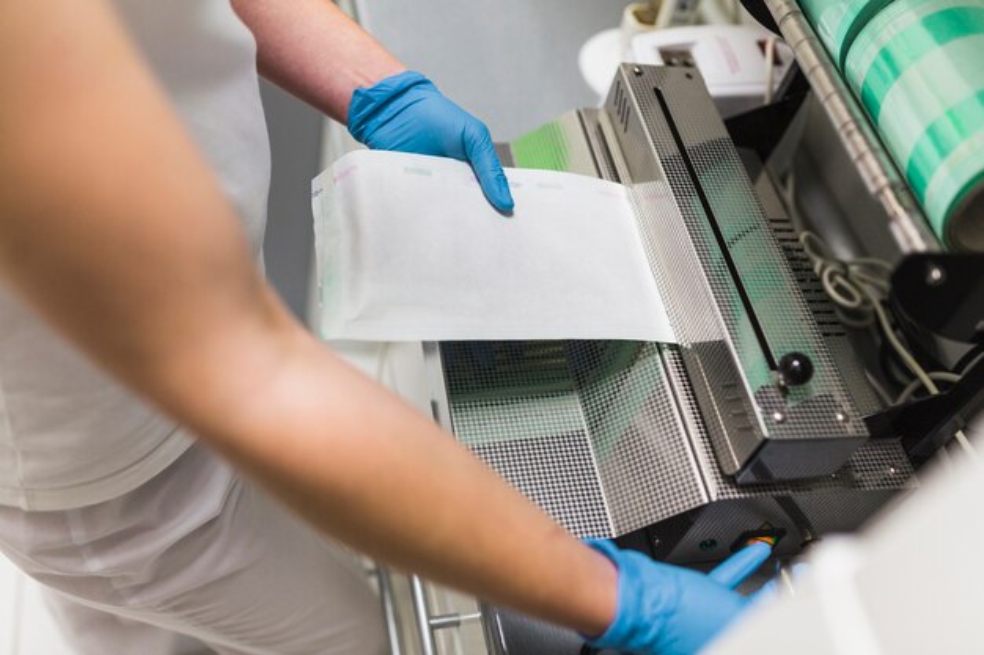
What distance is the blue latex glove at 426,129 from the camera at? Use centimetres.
Approx. 107.0 cm.

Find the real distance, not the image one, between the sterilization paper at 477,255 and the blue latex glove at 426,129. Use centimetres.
Approx. 16.2 cm.

